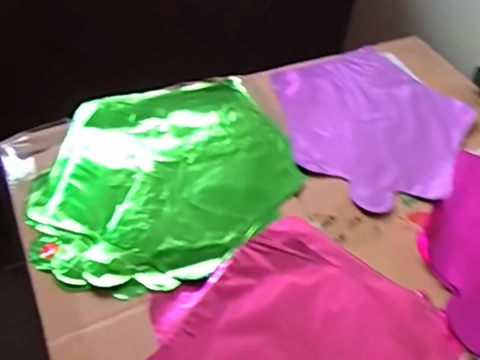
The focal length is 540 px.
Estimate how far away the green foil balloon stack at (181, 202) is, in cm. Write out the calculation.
Edges: (30, 187), (301, 187)
Physical span ≈ 27.3 cm
Span in the image = 301 − 30 = 271 px
Depth = focal length × physical span ÷ span in the image = 540 × 27.3 ÷ 271 = 54.4 cm
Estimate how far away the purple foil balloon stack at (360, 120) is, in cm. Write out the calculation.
Edges: (271, 75), (450, 193)
Physical span ≈ 25.0 cm
Span in the image = √((450 − 271)² + (193 − 75)²) = 214 px
Depth = focal length × physical span ÷ span in the image = 540 × 25.0 ÷ 214 = 63.1 cm
